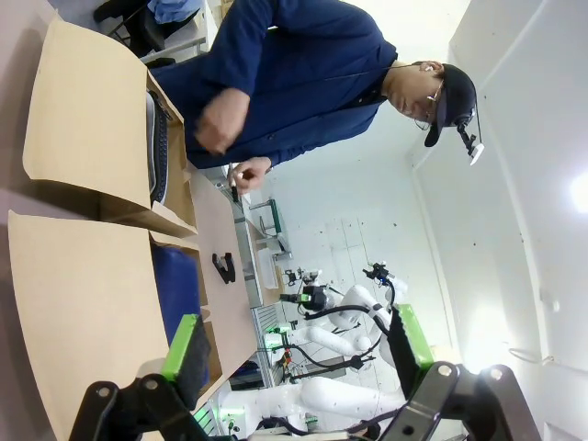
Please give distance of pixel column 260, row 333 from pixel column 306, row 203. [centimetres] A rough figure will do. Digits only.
194
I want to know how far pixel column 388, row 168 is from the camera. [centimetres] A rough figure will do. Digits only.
376
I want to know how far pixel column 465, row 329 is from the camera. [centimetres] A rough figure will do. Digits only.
280
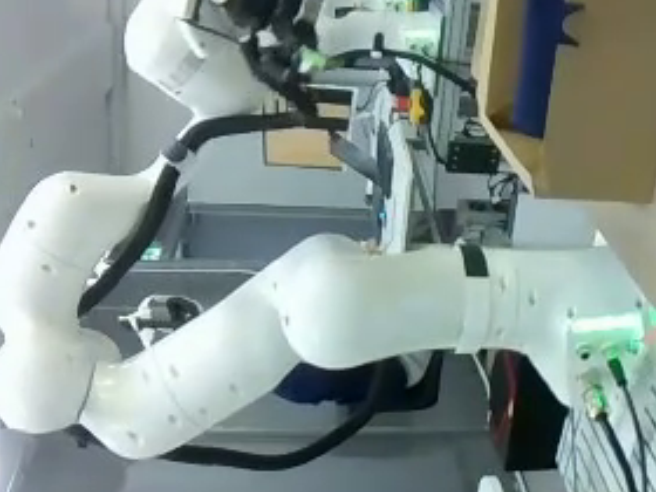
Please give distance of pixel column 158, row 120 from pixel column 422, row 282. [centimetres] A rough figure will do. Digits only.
500
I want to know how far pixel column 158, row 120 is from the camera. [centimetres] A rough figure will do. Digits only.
559
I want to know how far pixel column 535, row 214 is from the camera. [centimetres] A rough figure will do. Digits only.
246
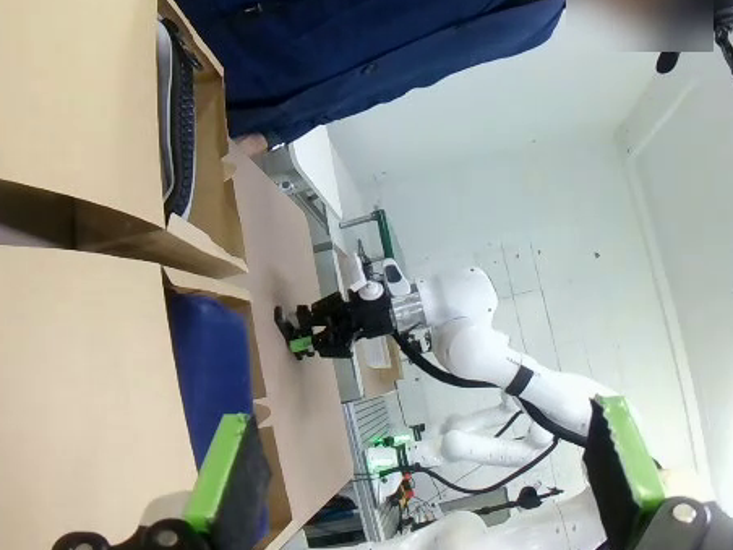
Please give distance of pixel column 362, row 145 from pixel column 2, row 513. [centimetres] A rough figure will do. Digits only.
344
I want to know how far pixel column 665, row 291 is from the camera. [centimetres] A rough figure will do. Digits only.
326
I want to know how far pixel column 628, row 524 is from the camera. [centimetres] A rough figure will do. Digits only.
10
